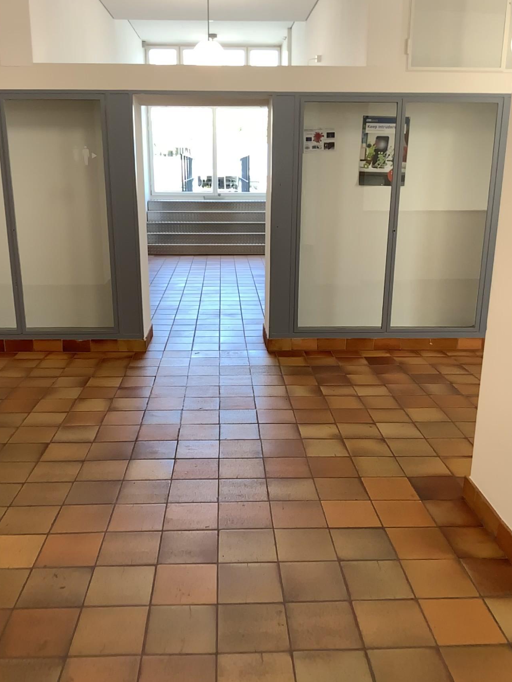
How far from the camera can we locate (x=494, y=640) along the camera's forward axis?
87.5 inches

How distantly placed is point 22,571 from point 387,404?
8.74 ft

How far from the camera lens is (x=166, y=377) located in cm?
493

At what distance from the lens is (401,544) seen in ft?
9.08

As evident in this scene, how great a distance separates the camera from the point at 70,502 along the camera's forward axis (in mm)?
3078

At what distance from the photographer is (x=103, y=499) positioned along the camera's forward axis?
3.11 metres

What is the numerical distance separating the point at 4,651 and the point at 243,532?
3.55 feet

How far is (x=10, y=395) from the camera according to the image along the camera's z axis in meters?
4.50

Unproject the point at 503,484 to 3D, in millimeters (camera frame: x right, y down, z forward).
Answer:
(1081, 629, 2788)

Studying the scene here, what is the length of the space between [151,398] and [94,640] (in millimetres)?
2389

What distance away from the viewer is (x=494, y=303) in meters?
2.83

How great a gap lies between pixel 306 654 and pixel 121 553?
3.04ft

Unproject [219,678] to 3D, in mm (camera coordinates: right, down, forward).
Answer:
(-116, 1086, 2041)

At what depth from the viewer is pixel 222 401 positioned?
4456 mm

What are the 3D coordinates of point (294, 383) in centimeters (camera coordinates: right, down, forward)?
(29, 32, 481)

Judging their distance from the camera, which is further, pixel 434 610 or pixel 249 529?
pixel 249 529

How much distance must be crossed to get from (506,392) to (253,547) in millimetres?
1277

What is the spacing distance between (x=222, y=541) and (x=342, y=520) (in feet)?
1.89

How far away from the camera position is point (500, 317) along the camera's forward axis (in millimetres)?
2774
